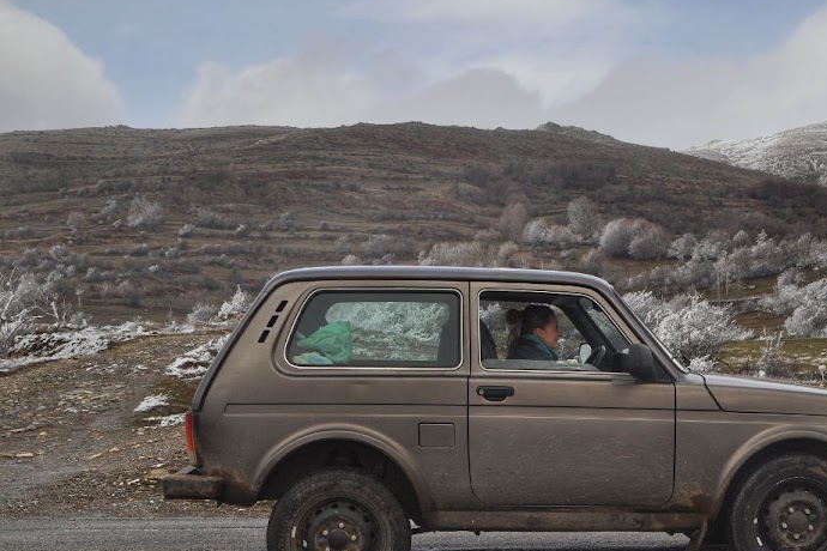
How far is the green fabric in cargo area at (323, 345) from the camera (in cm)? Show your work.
Edges: (296, 343), (352, 343)
Actual span ≈ 34.7 cm
Span in the image = 352 − 296 = 56 px
Focal length ≈ 940 px
Depth = focal length × actual span / span in the image = 940 × 34.7 / 56 = 582.5 cm
